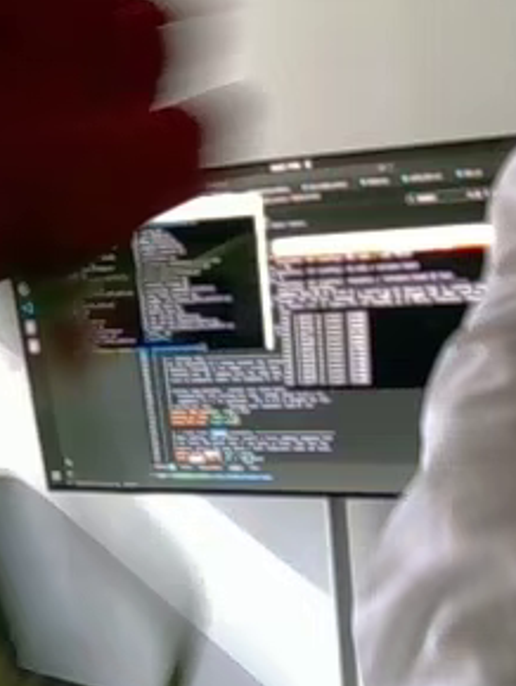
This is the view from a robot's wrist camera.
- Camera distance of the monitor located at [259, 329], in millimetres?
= 1773
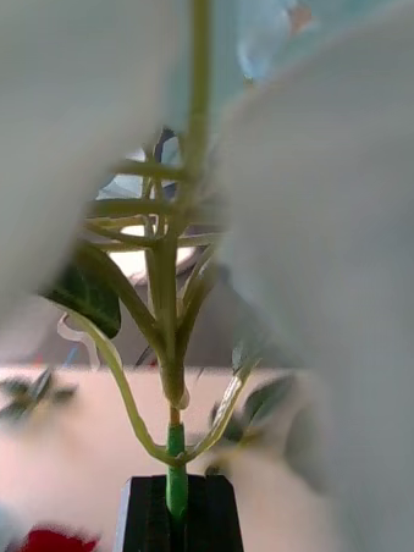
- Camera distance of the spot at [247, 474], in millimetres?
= 489
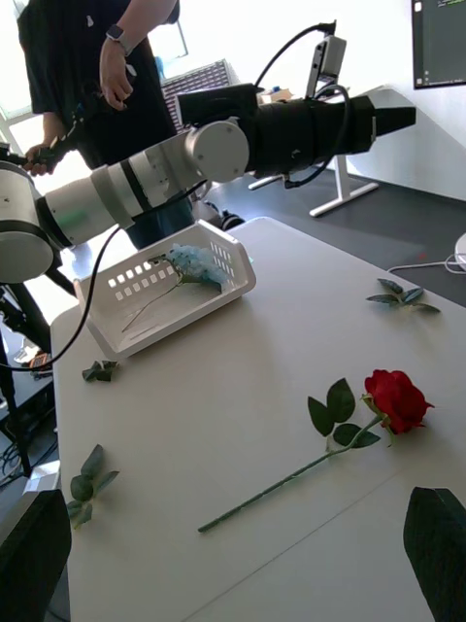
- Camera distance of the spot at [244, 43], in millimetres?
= 3640
